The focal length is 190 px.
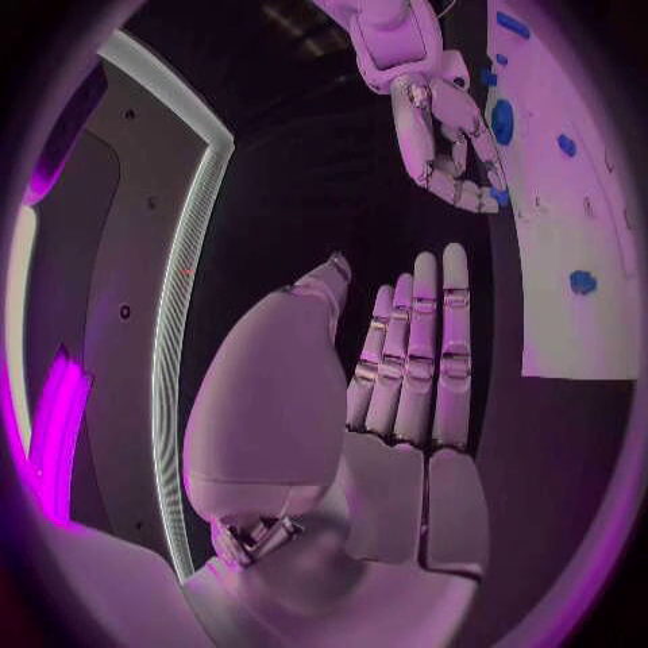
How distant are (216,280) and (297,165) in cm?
70.6

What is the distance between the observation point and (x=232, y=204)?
1.041 m

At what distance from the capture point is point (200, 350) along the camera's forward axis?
0.928 m

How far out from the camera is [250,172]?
104.1 centimetres

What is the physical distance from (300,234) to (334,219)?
161 millimetres

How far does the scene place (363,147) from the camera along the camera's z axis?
2.358ft

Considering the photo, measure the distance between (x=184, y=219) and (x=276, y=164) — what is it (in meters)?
0.742

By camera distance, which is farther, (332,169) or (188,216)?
(188,216)

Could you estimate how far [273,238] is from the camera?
32.80 inches

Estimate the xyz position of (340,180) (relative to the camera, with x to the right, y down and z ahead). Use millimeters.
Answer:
(61, -529, 739)

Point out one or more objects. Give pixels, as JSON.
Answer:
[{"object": "board", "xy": [573, 326]}]

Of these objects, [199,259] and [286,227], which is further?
[199,259]

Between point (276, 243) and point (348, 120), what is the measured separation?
2.339 ft

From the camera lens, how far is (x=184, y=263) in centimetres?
100.0

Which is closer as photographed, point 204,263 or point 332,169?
point 332,169

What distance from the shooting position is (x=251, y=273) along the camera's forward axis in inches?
33.41

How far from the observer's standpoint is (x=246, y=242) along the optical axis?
0.909 metres

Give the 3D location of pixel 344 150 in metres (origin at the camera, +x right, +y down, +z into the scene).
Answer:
(0.087, -0.699, 0.758)
